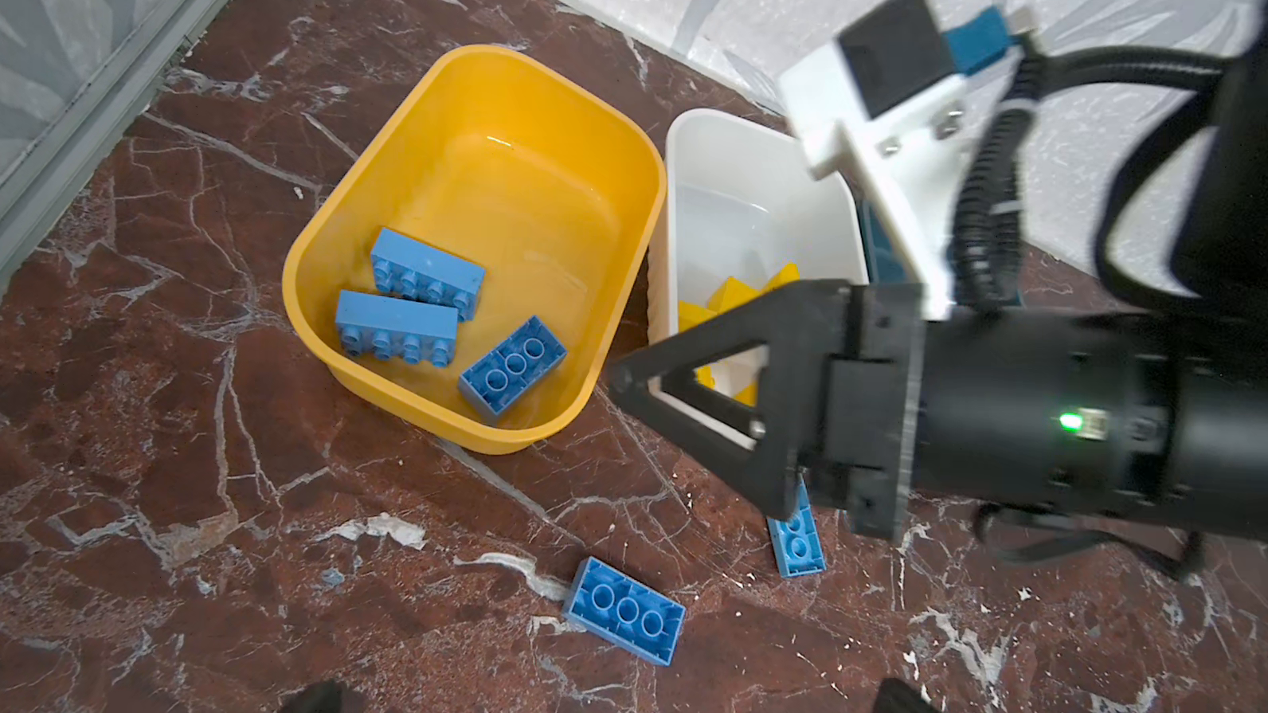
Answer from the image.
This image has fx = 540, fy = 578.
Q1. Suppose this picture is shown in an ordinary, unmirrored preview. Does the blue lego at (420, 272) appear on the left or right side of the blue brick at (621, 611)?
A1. Left.

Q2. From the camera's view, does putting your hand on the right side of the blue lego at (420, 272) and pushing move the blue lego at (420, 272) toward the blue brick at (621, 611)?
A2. No.

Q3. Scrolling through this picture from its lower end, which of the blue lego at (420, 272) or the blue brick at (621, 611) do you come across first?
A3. The blue brick.

